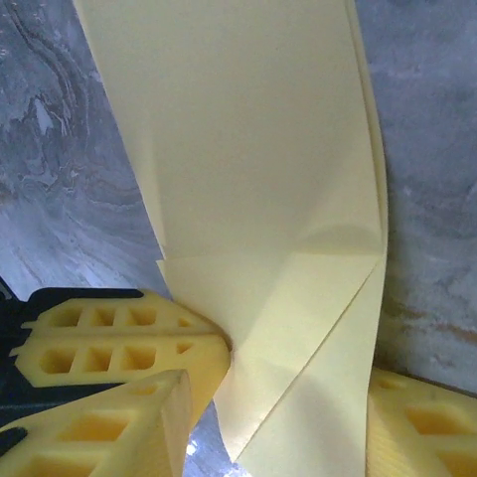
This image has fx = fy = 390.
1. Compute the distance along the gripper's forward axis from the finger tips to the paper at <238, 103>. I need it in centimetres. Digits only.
3.2
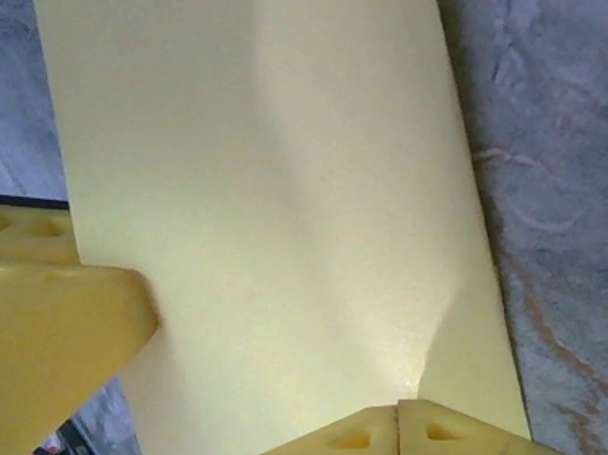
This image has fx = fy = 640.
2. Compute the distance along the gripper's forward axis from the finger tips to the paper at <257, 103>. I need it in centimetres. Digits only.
2.1
